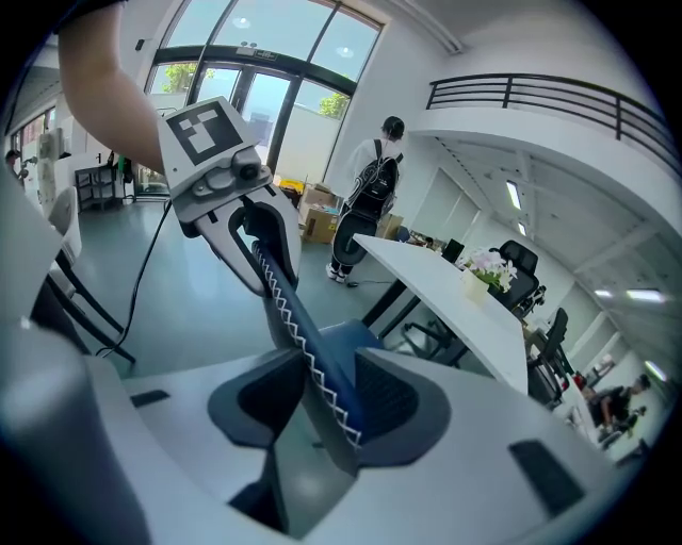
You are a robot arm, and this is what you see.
In this picture, how far from the camera is the spot at (301, 178) in m? -> 2.73 m
I'd like the distance from the camera to the spot at (307, 236). (Unit: m) -> 2.33 m
The spot at (456, 208) — depth in m? -> 3.69 m
How much is the distance from the spot at (276, 158) to the spot at (307, 236) in m? -> 1.58 m
In terms of distance to the camera, which is greater: the spot at (405, 145) or the spot at (477, 334)? -> the spot at (405, 145)
Can you tell how far the spot at (309, 137) is from the camera in m? -> 2.33 m
